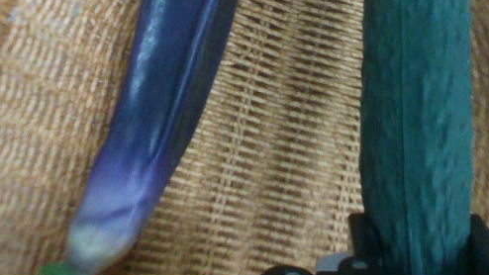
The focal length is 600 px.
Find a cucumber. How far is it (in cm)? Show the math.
Location: (416, 110)
Opposite edges: (361, 120), (471, 120)
Apparent span = 471 - 361 = 110 px
True span ≈ 3.0 cm
Distance = focal length · true span / apparent span = 600 · 3.0 / 110 = 16.4 cm
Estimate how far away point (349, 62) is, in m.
0.302
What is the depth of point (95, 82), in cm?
29.1
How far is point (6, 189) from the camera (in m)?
0.264
